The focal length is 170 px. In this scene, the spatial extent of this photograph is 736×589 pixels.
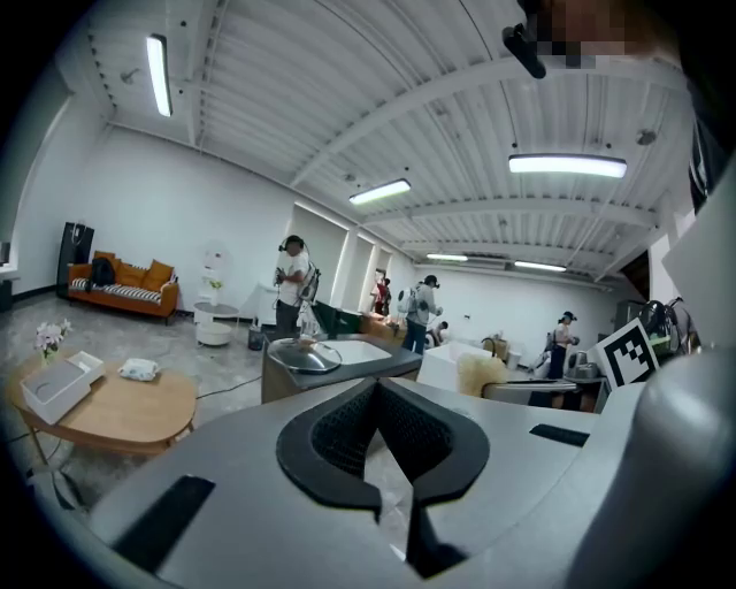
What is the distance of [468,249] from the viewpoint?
3.923 meters

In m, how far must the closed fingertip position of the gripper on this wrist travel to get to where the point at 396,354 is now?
0.929

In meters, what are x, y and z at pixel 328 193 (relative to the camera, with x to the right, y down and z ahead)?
(-0.954, -2.036, 3.309)

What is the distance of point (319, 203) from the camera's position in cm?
333.9

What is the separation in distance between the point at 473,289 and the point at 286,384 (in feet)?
17.279

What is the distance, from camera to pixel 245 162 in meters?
2.175

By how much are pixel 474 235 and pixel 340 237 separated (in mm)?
3154

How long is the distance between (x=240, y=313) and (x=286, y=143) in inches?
113.62

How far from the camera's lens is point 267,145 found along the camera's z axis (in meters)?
1.955

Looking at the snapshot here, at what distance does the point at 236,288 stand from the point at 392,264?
4.189 meters

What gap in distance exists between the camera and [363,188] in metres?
2.896

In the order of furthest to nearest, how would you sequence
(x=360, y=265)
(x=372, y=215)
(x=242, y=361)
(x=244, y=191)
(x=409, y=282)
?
(x=409, y=282) → (x=360, y=265) → (x=372, y=215) → (x=244, y=191) → (x=242, y=361)

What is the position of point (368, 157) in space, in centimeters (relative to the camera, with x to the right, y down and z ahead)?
(-7.7, -186.4, 207.4)

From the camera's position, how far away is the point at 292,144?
194.4 cm

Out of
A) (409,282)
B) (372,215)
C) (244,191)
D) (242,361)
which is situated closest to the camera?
(242,361)

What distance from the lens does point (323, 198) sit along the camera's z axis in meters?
3.346

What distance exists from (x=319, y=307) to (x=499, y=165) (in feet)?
12.599

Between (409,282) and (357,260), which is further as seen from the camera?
(409,282)

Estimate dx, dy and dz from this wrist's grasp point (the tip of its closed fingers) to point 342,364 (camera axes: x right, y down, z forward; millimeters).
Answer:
(-141, 250, 580)

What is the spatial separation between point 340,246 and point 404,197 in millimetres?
2012

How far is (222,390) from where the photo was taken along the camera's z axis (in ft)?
3.500

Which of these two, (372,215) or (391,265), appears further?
(391,265)

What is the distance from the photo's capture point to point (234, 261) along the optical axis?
2.506 m

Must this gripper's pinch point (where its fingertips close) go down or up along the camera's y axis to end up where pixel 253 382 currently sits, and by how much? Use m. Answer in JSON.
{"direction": "down", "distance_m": 0.809}

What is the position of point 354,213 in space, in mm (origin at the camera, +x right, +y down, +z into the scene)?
(-458, -1853, 3932)

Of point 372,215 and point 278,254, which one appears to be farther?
point 372,215

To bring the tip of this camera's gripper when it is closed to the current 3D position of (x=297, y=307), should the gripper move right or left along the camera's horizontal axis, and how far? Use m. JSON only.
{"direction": "left", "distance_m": 0.847}
